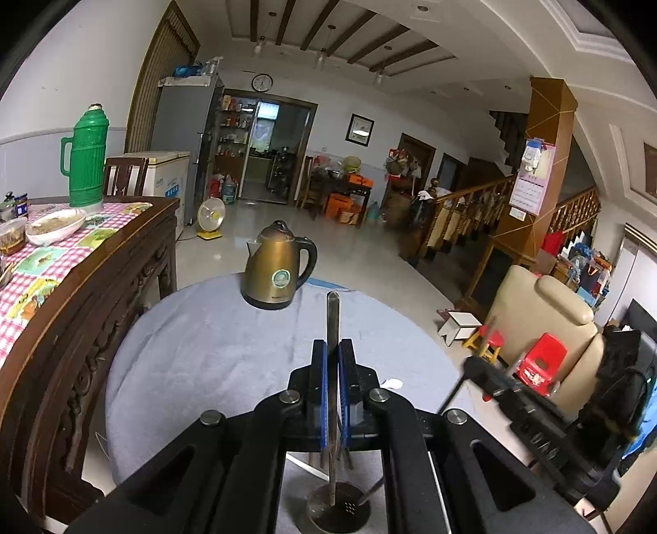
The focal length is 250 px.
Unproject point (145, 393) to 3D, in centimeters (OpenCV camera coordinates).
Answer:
(-34.5, 21.0, 35.0)

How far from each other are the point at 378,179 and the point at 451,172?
2040 millimetres

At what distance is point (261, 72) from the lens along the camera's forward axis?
311.7cm

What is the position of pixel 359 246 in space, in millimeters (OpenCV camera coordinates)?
(436, -492, 3450)

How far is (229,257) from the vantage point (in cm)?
220.7

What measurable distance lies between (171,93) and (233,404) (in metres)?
3.021

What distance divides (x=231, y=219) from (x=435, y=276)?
275.5 centimetres

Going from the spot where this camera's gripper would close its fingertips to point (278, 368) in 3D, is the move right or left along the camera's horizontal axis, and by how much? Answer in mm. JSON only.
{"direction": "left", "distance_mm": 108}

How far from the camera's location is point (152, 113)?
173.2 cm

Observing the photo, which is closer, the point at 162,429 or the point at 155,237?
the point at 162,429

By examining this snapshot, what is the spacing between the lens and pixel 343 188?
13.454ft

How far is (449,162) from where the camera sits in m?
4.946

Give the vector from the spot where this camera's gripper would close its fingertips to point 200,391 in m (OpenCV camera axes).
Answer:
(-0.243, 0.174, 0.277)

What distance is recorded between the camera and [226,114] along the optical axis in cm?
344.2

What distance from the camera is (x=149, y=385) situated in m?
0.369

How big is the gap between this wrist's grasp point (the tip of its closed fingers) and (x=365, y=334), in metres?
0.601

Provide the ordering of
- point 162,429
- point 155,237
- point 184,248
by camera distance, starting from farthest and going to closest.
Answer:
point 184,248, point 155,237, point 162,429

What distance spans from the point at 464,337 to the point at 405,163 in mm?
4152

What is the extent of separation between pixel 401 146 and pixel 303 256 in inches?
141.66

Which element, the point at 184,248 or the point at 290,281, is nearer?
the point at 290,281

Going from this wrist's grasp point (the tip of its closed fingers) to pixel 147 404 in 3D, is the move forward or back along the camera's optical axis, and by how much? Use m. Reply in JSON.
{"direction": "forward", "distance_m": 0.203}

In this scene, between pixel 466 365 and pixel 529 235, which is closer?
pixel 466 365

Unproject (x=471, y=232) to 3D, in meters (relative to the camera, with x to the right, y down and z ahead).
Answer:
(2.205, -0.768, 3.377)

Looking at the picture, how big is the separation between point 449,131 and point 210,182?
5028 mm

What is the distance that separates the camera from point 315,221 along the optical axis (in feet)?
13.122

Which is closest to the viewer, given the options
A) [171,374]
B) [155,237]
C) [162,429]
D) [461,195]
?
[162,429]

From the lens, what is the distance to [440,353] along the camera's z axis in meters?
0.712
